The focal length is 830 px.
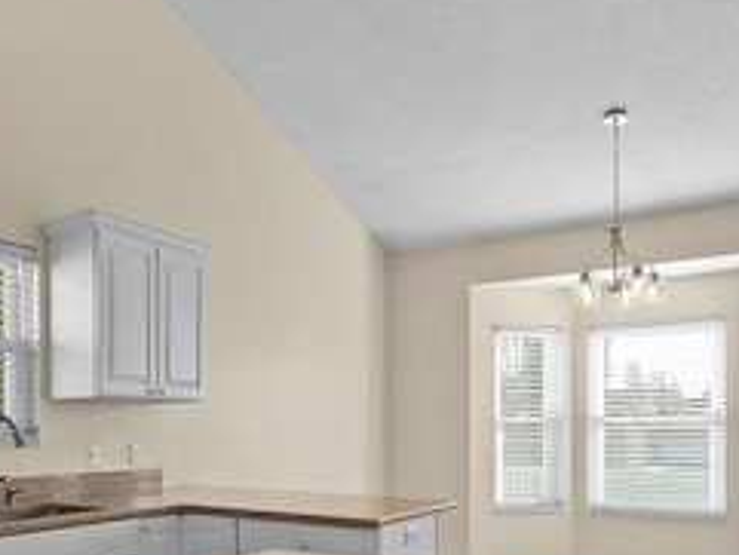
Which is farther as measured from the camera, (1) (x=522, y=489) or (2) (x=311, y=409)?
(1) (x=522, y=489)

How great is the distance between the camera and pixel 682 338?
702 centimetres

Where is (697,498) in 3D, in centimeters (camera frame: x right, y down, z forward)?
(232, 169, 674)

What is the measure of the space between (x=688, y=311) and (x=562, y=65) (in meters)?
2.78

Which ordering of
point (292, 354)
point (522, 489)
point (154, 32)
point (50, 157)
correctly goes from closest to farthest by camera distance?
point (50, 157)
point (154, 32)
point (292, 354)
point (522, 489)

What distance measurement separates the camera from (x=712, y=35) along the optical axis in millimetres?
4760

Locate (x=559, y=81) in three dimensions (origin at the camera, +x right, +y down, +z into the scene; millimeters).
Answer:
(929, -1003, 5082)

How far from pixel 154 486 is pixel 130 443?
28 centimetres

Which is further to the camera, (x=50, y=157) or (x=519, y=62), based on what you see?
(x=519, y=62)

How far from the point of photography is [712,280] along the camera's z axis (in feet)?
22.8

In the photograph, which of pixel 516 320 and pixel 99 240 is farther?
pixel 516 320

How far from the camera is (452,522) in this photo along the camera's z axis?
656 centimetres

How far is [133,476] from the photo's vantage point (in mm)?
3968

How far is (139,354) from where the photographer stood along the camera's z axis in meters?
3.79

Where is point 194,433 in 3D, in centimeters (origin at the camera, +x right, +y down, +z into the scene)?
(-99, 88, 455)

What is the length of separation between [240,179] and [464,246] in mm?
2312

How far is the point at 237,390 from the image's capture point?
497 cm

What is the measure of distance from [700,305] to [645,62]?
8.61 feet

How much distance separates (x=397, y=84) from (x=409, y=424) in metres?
2.83

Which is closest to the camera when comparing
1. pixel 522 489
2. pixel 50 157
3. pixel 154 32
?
pixel 50 157

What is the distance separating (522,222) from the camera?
6.59 meters

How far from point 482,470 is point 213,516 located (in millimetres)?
3728

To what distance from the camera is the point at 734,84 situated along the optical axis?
5094 millimetres
